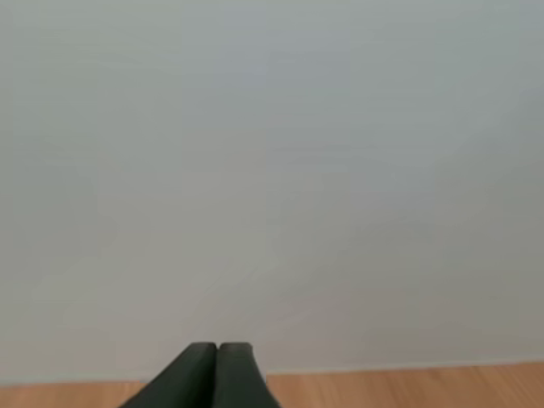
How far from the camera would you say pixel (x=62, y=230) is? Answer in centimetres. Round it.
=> That's 42cm.
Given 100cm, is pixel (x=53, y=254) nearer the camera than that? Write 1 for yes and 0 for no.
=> 1
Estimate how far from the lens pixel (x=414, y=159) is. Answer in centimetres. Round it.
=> About 42cm from the camera.
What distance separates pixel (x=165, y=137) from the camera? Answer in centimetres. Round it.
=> It's about 39cm away.
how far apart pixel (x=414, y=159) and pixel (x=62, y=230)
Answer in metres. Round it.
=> Straight line: 0.29m.
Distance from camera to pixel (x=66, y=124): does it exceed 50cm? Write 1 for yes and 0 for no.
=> 0
